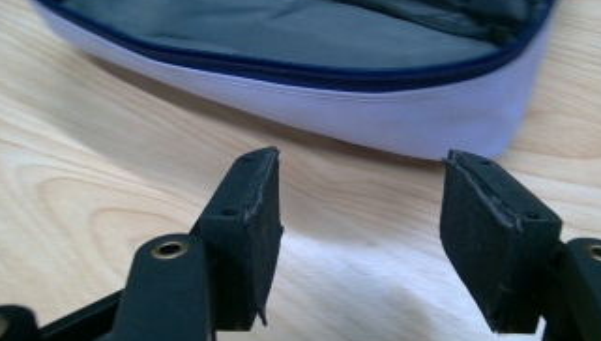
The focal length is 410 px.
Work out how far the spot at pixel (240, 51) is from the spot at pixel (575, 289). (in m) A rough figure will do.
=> Somewhere around 0.17m.
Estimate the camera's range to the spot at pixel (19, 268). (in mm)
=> Depth: 145mm.
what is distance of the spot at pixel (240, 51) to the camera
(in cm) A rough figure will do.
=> Looks like 19cm.
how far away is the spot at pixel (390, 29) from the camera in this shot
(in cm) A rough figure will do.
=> 19cm.
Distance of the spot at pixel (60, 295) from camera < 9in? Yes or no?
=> yes
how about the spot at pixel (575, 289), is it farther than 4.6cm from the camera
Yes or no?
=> yes
